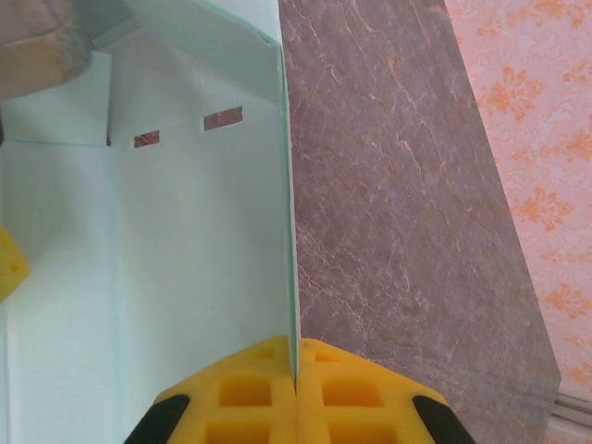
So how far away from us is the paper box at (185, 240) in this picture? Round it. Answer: ~0.15 m
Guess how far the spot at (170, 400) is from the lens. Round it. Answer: ~0.06 m
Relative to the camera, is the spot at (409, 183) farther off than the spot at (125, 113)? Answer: yes
